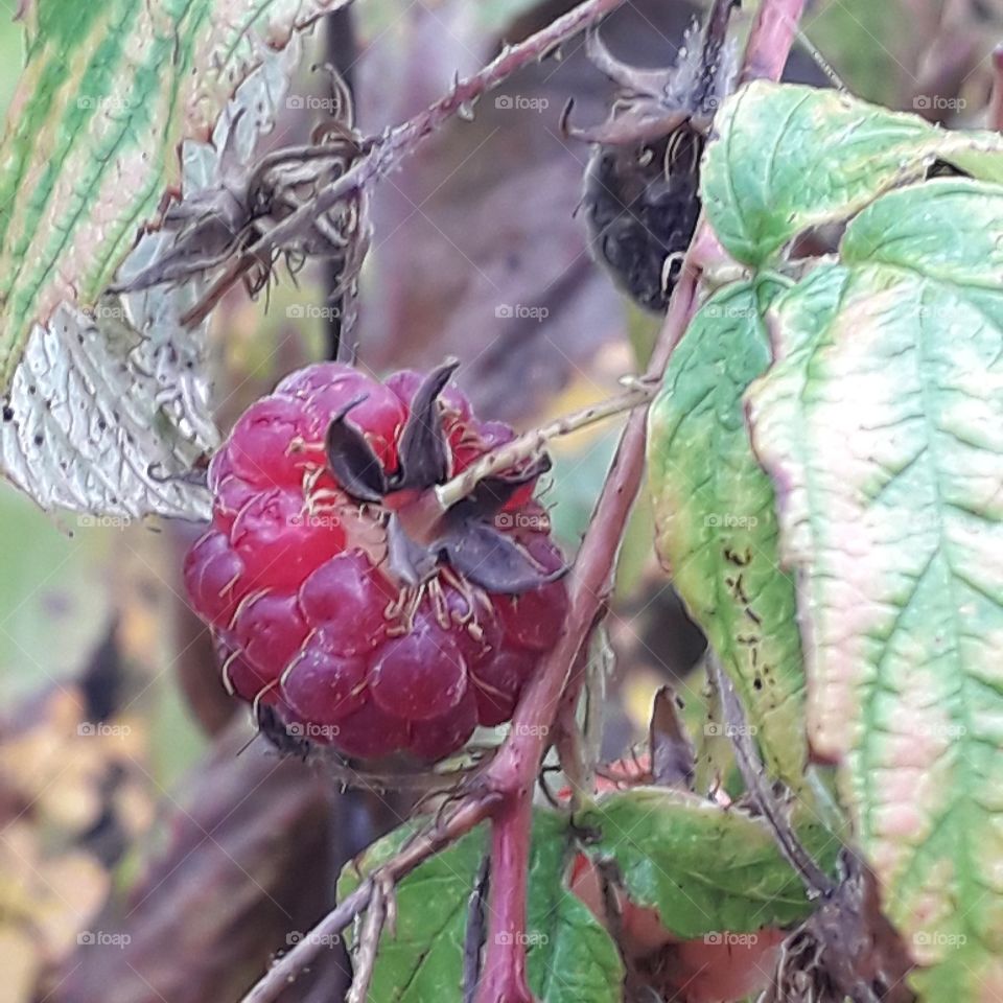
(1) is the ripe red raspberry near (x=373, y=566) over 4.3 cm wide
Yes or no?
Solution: no
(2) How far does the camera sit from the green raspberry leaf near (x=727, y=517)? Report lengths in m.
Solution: 0.074 m
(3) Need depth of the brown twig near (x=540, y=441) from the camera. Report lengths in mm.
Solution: 82 mm
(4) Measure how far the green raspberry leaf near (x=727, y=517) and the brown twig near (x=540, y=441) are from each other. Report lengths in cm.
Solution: 1.1 cm
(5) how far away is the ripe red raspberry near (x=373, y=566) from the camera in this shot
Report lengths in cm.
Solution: 9.0 cm
